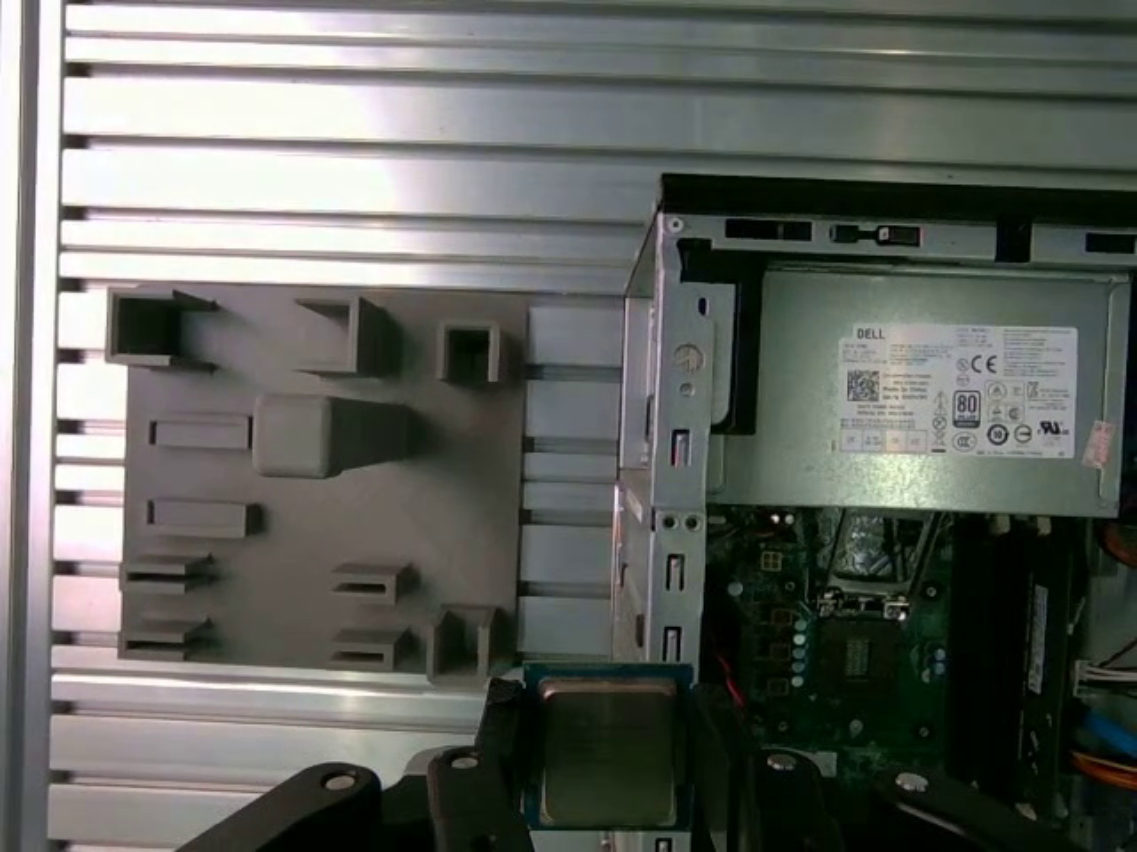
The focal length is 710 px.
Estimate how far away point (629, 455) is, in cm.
37.4
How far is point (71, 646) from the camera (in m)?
0.393
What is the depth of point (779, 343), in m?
0.226
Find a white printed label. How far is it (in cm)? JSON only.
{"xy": [988, 391], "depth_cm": 22.6}
